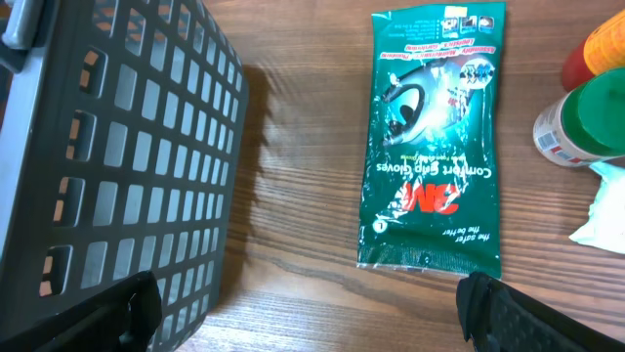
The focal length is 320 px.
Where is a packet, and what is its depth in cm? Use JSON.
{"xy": [431, 191], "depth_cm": 33.1}
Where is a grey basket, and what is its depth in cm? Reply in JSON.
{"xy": [127, 104], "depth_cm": 19.7}
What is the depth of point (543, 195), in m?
0.319
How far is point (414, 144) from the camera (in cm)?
34.1
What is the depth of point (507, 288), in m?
0.079
